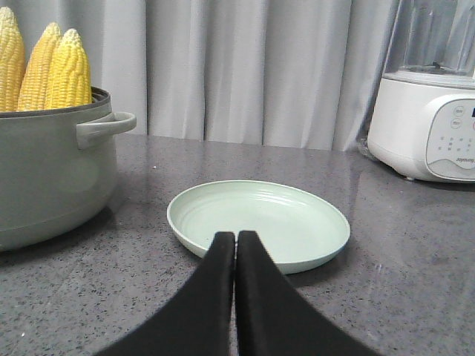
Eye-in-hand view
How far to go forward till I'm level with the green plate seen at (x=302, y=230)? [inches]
10.6 inches
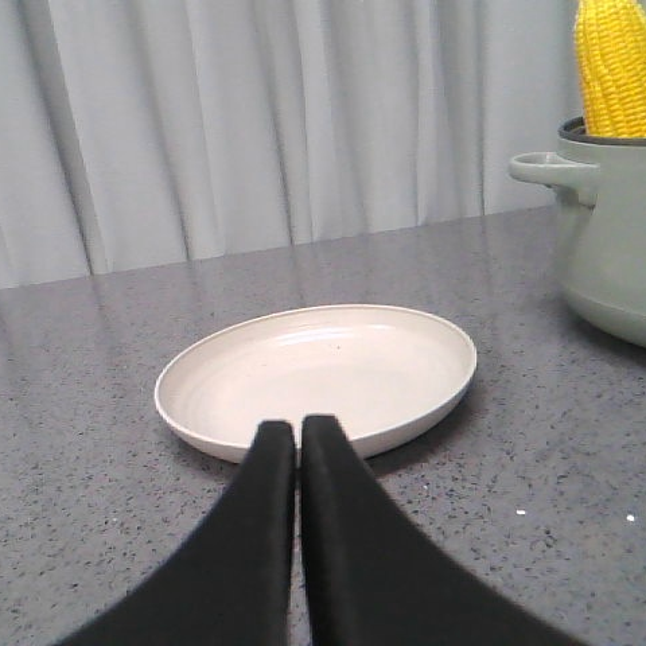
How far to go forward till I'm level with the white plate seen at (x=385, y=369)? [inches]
11.4 inches
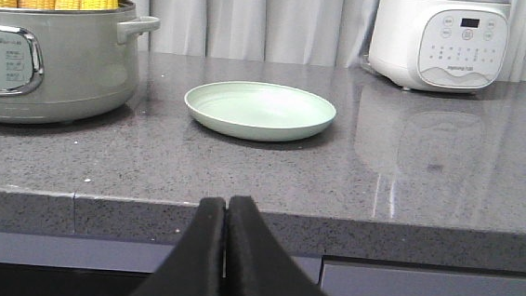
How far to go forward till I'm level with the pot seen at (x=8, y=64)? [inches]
14.5 inches
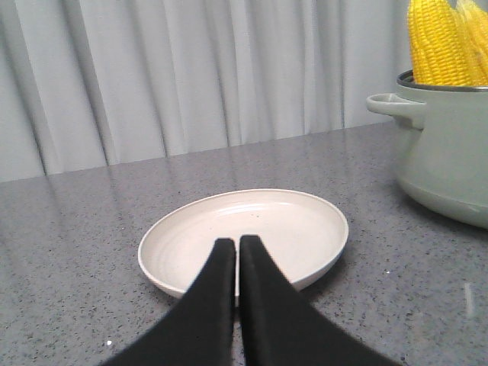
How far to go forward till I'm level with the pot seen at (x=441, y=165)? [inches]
8.5 inches
